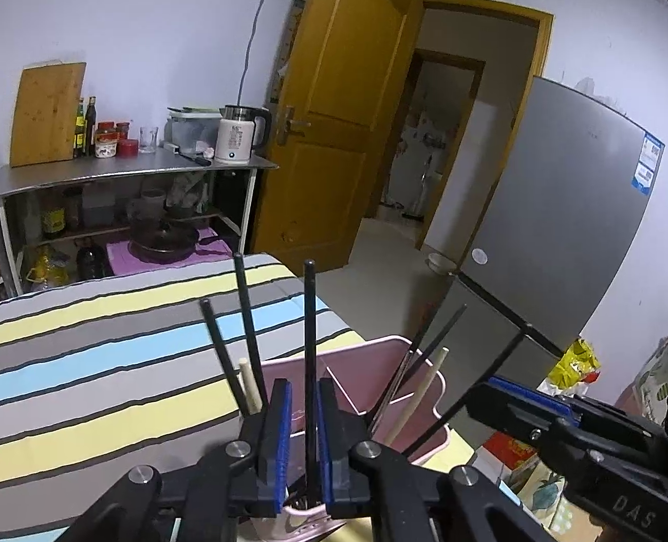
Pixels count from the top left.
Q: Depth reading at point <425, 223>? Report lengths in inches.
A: 121.1
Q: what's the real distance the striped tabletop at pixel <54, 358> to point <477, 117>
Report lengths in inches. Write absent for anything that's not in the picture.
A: 121.8
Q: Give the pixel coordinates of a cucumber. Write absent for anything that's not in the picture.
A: absent
